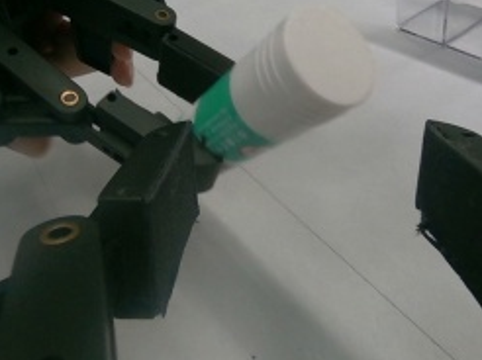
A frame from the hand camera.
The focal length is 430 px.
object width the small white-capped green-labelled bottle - 2.4 centimeters
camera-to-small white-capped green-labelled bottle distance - 9.9 centimeters
